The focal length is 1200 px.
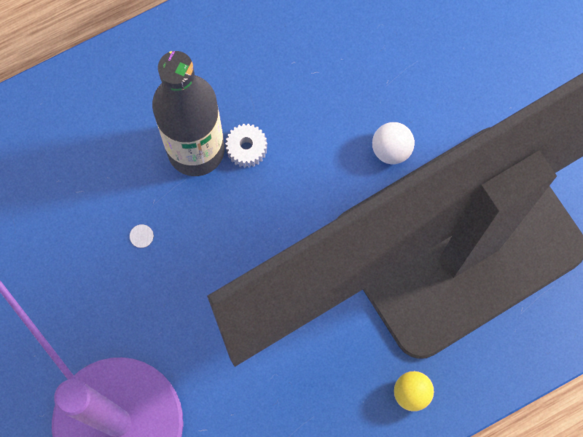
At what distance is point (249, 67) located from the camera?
1266 millimetres

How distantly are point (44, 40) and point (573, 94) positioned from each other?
1.34 m

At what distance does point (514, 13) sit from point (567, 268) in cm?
28.3

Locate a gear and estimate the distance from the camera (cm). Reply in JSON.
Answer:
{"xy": [244, 137], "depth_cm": 122.9}

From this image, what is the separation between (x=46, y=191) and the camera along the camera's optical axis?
1.23m

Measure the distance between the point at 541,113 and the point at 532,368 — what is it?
431 millimetres

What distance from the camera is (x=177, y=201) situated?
1230 mm

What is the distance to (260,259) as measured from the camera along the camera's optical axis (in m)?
1.22

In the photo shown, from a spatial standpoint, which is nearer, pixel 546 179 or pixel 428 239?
pixel 546 179

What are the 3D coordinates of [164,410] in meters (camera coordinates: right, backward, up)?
(-0.123, -1.165, -0.186)

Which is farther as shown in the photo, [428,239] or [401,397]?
[401,397]

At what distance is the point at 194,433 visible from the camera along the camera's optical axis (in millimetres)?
1173

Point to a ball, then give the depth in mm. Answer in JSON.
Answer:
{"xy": [393, 143], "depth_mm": 1202}

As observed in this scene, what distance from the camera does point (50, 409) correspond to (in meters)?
1.18

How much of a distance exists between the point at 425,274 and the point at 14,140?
0.45m

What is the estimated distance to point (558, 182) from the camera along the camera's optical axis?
48.68 inches

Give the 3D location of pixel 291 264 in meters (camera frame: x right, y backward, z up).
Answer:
(0.000, -0.803, -0.030)

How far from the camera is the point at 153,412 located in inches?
45.84

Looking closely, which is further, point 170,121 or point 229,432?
point 229,432
